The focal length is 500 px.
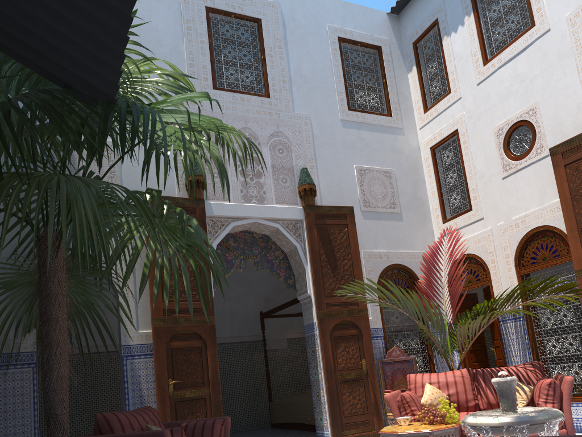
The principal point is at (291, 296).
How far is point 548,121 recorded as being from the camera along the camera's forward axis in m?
4.62

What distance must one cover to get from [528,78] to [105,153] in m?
4.06

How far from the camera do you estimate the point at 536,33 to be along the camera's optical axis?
4.69 m

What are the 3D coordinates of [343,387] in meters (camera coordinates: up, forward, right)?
(-0.91, 4.99, 0.52)

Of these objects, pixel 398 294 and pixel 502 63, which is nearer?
pixel 398 294

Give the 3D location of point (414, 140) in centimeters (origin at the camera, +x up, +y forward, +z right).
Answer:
(194, 619, 153)

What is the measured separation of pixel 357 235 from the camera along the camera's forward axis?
18.2 ft

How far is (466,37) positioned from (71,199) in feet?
16.6

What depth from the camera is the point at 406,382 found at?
5306 mm

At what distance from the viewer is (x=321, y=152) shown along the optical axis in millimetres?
5557

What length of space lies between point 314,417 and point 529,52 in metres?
4.52

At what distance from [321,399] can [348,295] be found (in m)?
1.09

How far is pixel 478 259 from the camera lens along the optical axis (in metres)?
5.42

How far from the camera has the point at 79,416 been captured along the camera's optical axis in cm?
650

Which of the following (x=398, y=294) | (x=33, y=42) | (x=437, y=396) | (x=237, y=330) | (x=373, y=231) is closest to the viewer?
(x=33, y=42)

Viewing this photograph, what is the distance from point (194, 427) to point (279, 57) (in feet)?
13.9

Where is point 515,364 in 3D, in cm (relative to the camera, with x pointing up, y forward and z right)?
(-68, 501, 226)

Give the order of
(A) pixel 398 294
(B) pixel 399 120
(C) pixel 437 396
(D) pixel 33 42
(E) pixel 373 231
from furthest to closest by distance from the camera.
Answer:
(B) pixel 399 120 > (E) pixel 373 231 > (A) pixel 398 294 > (C) pixel 437 396 > (D) pixel 33 42

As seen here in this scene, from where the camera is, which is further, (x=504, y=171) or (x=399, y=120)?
(x=399, y=120)

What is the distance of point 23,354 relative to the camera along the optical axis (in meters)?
3.93

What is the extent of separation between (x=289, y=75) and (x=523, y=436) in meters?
4.75

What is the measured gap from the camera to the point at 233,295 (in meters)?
7.74

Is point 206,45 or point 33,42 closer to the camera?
point 33,42
